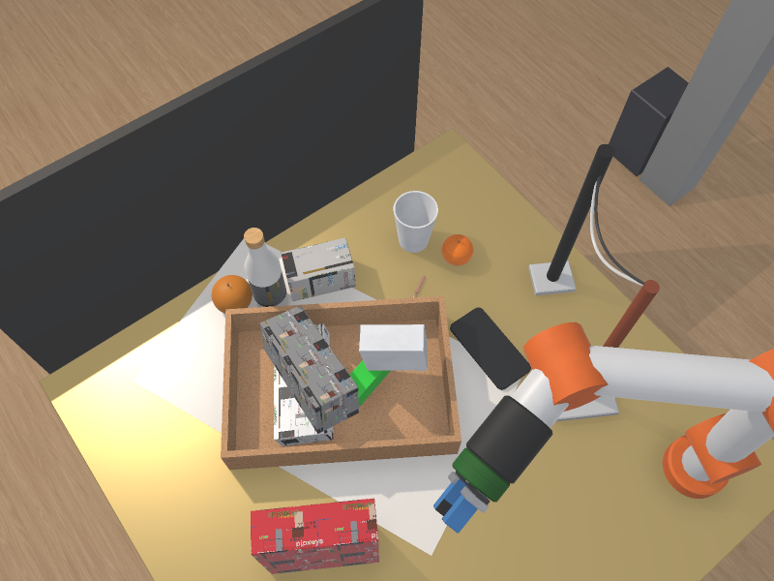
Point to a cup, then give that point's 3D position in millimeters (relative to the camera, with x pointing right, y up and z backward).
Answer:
[414,215], at (53, 144, -1402)

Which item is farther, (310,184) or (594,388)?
(310,184)

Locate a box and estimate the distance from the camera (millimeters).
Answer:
(319, 269), 1307 millimeters

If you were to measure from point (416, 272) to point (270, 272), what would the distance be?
304 millimetres

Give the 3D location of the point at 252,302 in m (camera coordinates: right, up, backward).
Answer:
(-0.250, -0.022, -1.358)

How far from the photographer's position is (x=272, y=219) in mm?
1624

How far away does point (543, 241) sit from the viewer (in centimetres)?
142.5

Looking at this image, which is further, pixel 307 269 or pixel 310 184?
pixel 310 184

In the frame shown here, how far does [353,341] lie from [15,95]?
6.642ft

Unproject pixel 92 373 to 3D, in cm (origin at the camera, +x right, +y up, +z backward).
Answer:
(-52.0, -14.6, -129.2)

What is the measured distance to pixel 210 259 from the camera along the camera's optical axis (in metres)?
1.587

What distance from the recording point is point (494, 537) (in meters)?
1.166

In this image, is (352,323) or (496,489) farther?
(352,323)

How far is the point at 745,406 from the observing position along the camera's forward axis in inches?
32.66

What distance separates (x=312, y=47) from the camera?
1.303 metres

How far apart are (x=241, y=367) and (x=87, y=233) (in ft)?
1.172

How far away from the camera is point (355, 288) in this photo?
1.375m

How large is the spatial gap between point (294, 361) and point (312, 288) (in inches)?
8.04

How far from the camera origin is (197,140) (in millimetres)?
1291
